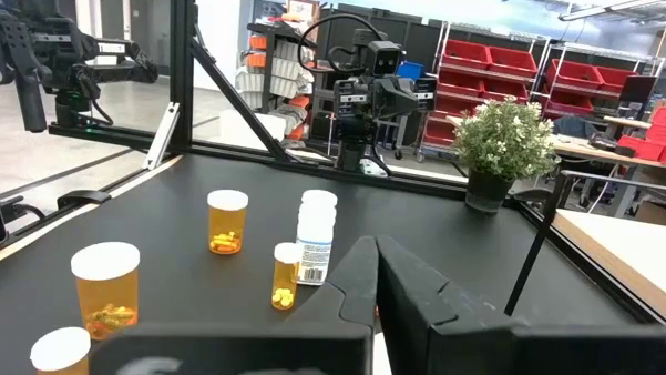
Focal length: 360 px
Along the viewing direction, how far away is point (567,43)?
The distance between the lens and point (567,43) is 4272 millimeters.
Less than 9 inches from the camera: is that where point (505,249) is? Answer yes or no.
No.
